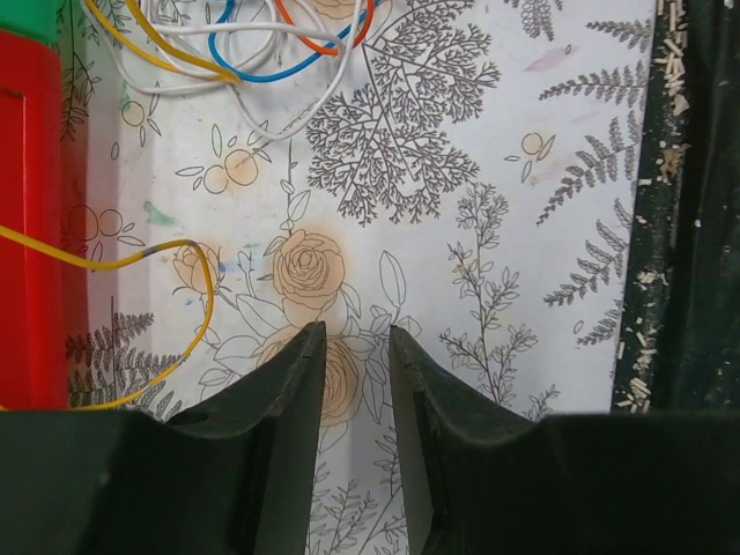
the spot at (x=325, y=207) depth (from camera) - 160 mm
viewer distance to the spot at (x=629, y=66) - 154 mm
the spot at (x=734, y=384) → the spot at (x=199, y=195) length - 210 mm
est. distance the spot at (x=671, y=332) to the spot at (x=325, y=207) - 141 mm
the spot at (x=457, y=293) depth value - 163 mm
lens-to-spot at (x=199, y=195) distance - 160 mm
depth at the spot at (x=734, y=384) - 169 mm
